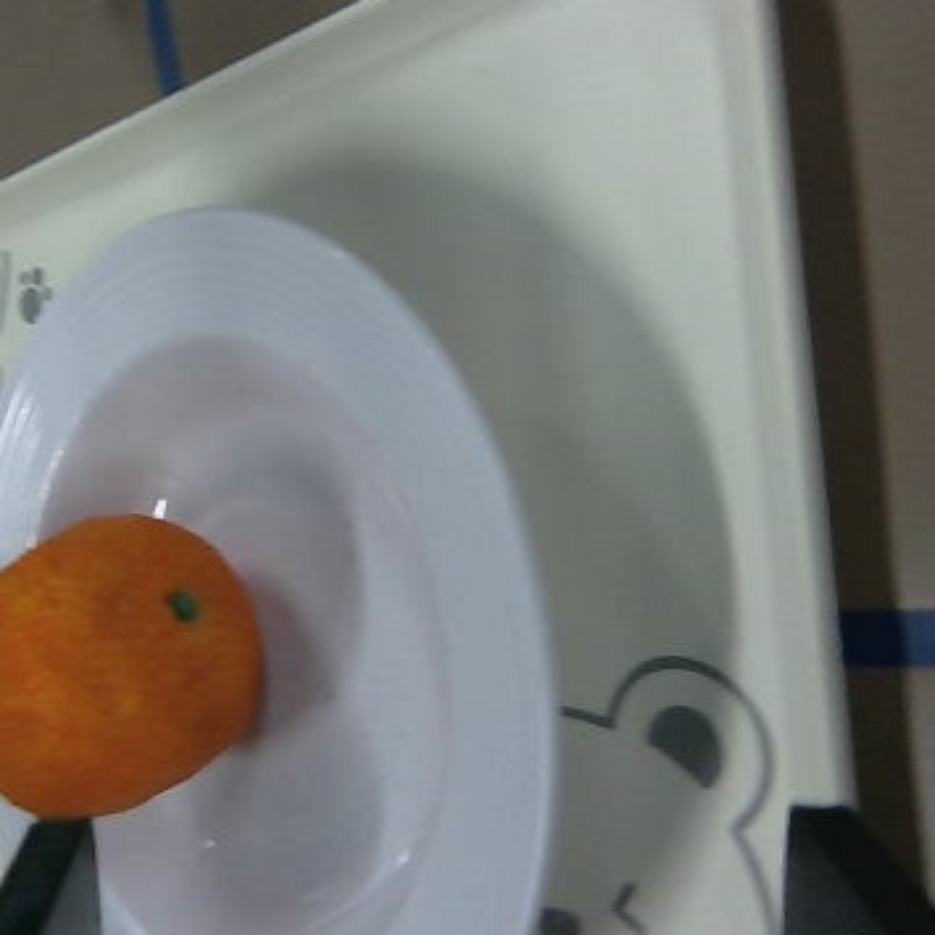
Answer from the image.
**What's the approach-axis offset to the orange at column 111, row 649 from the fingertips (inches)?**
4.4 inches along the approach axis.

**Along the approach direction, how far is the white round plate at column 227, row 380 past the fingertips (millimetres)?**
Roughly 138 millimetres.

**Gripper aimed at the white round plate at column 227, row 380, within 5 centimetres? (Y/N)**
N

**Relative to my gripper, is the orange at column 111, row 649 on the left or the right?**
Easy: left.

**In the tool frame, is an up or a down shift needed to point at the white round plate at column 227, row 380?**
It's up.

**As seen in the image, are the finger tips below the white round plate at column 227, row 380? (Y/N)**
Y.

